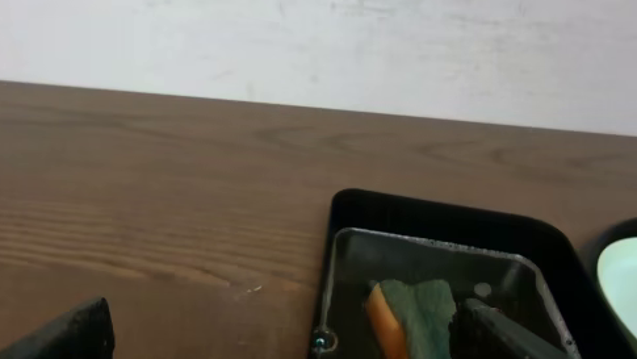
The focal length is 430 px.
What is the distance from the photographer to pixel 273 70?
0.58 meters

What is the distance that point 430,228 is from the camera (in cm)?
37.7

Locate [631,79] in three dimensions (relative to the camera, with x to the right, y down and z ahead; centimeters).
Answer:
(42.9, -13.8, 61.7)

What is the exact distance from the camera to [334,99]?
1.998 feet

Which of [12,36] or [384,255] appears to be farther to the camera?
[12,36]

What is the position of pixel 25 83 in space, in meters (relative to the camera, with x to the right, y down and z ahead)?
(-0.422, -0.138, 0.574)

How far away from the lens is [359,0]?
0.54 metres

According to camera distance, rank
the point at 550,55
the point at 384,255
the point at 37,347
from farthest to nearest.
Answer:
the point at 550,55 → the point at 384,255 → the point at 37,347

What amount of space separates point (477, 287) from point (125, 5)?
0.52 meters

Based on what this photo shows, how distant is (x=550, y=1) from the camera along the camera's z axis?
1.818 ft

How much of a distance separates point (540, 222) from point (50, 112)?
0.56 meters

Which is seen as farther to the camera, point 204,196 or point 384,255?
point 204,196

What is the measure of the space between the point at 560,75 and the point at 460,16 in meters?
0.17

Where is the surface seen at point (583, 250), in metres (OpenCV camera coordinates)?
(0.238, 0.064, 0.405)

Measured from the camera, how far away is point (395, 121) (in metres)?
0.61

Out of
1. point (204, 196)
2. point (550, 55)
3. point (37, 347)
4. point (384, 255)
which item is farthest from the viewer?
point (550, 55)

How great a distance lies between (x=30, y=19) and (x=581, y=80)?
750mm

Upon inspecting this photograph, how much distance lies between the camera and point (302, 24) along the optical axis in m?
0.55

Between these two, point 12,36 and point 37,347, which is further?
point 12,36

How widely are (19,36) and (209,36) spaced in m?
0.26

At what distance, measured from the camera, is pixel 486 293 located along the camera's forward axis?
33.7 centimetres

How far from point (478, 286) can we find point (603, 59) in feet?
1.44

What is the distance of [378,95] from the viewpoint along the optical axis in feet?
2.00
